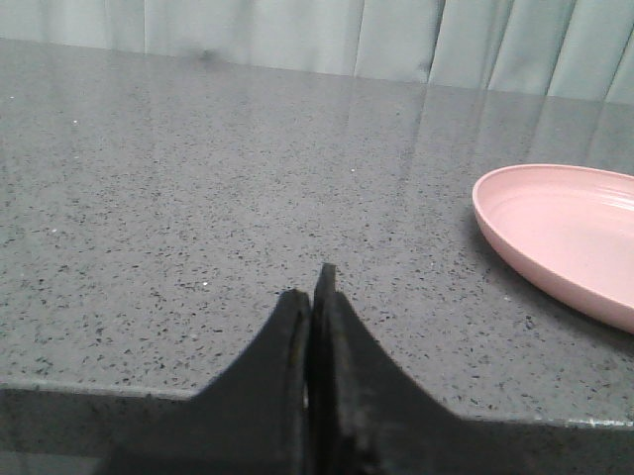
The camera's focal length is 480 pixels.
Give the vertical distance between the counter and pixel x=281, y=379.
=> 91mm.
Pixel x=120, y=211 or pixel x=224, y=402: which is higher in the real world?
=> Pixel x=224, y=402.
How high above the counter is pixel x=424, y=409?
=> 94mm.
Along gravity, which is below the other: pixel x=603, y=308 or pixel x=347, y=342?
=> Pixel x=603, y=308.
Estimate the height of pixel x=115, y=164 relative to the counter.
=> 0mm.
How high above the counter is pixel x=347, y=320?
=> 84mm.
